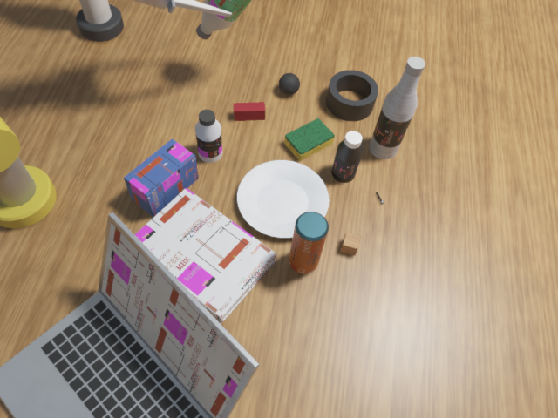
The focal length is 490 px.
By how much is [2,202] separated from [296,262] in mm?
518

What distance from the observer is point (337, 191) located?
0.952 m

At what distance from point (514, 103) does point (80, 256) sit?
97.6 centimetres

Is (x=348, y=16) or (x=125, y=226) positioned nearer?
(x=125, y=226)

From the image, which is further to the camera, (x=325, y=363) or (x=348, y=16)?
(x=348, y=16)

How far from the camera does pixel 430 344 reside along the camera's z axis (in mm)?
804

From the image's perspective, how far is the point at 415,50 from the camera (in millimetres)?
1179

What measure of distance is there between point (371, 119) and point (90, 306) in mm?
673

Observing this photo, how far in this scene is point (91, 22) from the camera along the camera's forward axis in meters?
1.105

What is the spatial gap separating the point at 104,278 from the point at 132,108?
415 mm

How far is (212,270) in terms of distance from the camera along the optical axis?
82.2cm

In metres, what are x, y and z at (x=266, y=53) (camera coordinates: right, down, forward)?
(-0.029, -0.366, 1.142)

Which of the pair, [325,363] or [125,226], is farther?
[325,363]

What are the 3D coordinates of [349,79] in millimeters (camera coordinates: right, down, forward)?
(154, -284, 1066)

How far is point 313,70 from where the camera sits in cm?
112.1

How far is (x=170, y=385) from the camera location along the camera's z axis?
2.410ft

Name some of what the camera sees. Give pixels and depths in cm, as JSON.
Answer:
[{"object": "ball", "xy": [289, 84], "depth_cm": 103.9}, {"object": "bottle", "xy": [208, 137], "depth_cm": 90.2}, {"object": "book", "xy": [207, 252], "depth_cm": 83.8}, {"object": "laptop", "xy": [129, 349], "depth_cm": 75.9}]

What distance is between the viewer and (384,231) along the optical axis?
911mm
